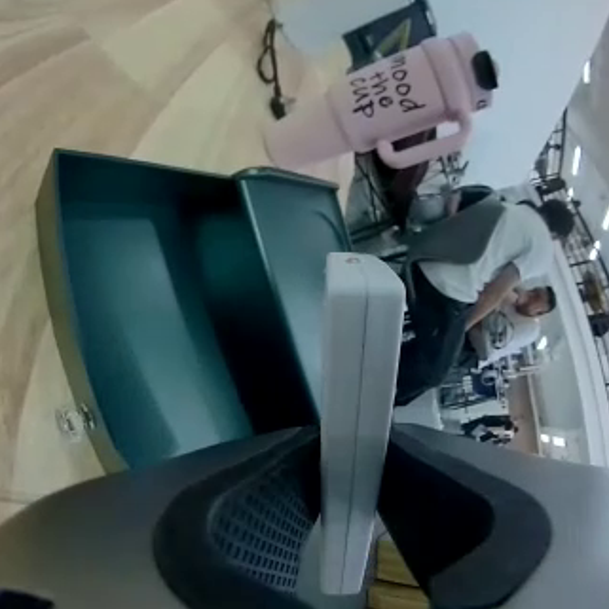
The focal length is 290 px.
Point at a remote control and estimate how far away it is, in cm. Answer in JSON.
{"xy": [363, 365], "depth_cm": 7.4}
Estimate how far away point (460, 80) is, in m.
0.237
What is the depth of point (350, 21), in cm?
45.4
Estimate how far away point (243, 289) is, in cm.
20.6
